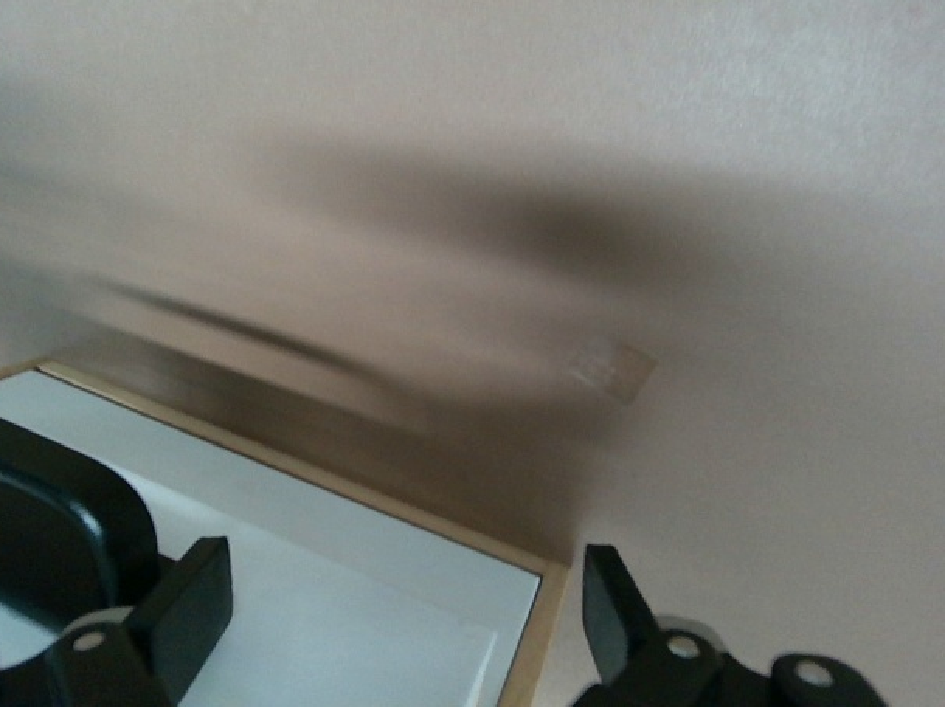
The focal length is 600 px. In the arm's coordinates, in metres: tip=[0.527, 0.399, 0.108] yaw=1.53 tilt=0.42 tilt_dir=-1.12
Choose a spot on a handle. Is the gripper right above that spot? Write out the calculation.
Handle: at (30, 506)
Spot straight below the gripper: (515, 403)
Offset right in the image ≈ -0.113 m
Offset up in the image ≈ 0.005 m (measured in the arm's xy plane; from this camera angle, the point appears below the landing spot)
Image right, in the arm's axes = (cos(yaw), sin(yaw)) = (cos(1.53), sin(1.53)) = (0.041, 0.999)
Image up, in the arm's axes = (-sin(yaw), cos(yaw)) = (-0.999, 0.041)
Move = offset right × image right + offset up × image up = -0.113 × (0.041, 0.999) + 0.005 × (-0.999, 0.041) = (-0.010, -0.113) m
Target = tip + move = (0.527, 0.399) + (-0.010, -0.113) = (0.517, 0.286) m
Length of the move = √((-0.010)² + (-0.113)²) = 0.113 m
Lined up (within 0.02 m)? 0.113 ≥ 0.02, so no
